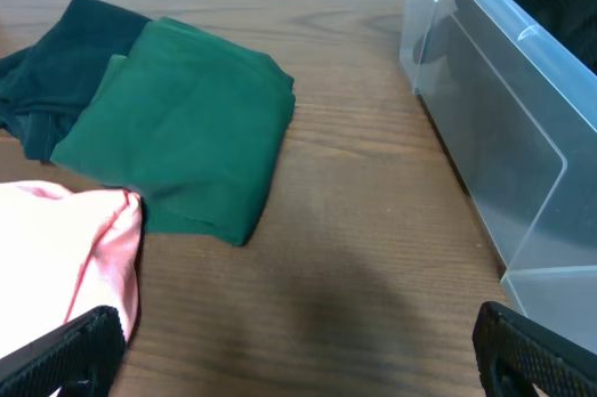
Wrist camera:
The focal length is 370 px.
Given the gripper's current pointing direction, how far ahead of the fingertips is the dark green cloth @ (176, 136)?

15.9cm

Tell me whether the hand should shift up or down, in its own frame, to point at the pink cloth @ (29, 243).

down

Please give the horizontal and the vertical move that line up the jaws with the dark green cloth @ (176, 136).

left 7.2cm; up 0.0cm

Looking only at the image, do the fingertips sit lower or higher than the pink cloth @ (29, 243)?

lower

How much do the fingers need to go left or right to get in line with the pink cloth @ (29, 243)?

left 14.2cm

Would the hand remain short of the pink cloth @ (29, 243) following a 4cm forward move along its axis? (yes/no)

yes

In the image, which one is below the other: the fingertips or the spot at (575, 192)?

the fingertips

